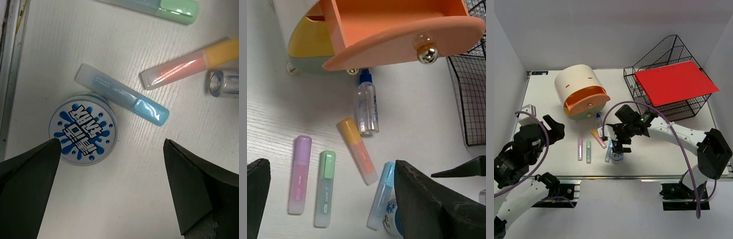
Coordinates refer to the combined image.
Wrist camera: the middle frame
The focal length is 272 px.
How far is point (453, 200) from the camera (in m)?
0.088
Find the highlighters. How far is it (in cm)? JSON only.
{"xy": [324, 189], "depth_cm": 42.3}
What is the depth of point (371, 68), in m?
0.519
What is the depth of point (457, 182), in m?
0.547
